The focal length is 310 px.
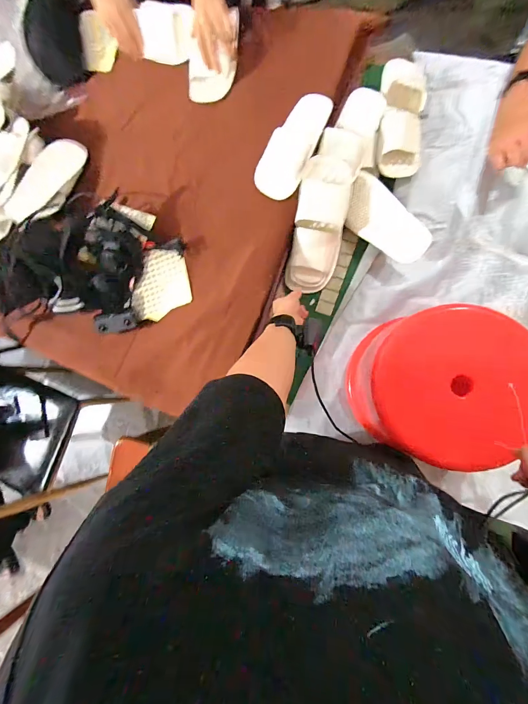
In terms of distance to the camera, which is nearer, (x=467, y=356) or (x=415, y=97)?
(x=467, y=356)

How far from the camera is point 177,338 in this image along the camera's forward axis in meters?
0.72

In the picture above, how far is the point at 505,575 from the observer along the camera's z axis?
0.29m

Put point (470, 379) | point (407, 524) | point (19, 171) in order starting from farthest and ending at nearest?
point (19, 171) > point (470, 379) > point (407, 524)

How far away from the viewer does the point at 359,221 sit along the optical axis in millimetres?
731

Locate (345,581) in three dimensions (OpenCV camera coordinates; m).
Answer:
(0.051, 0.142, 0.194)

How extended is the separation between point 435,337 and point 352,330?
0.27 m

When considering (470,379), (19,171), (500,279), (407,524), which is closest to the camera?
(407,524)

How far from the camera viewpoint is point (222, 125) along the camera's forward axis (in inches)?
30.25

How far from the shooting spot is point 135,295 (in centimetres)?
74.1

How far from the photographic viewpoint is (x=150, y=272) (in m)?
0.75

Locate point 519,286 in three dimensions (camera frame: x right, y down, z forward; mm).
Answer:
(545, -140, 670)

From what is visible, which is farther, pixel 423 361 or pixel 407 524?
pixel 423 361

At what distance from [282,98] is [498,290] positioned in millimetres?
651

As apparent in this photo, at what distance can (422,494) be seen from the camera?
348 millimetres

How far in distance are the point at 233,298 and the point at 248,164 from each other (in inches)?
12.70

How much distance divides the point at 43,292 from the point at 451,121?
3.507 feet

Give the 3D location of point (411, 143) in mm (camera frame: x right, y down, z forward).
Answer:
(331, -471, 706)

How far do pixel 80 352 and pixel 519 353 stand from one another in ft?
3.04

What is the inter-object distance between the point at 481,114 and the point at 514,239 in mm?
300

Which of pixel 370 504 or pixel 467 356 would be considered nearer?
pixel 370 504

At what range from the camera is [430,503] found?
1.078 feet

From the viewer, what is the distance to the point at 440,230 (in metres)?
0.73
